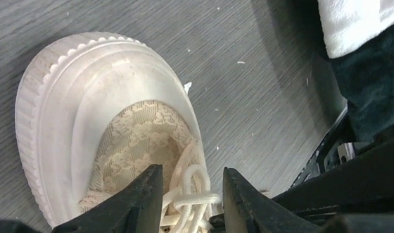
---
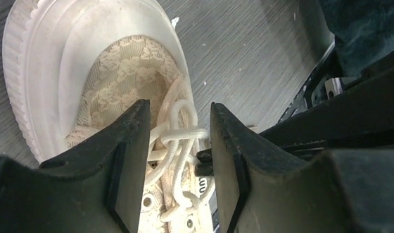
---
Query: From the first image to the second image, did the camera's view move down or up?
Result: Down
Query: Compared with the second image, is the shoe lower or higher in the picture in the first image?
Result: Lower
